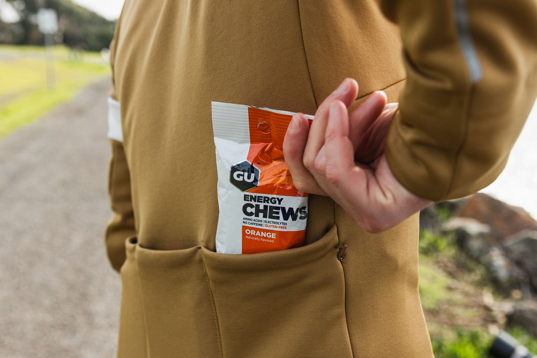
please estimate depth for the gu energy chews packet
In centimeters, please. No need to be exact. 43
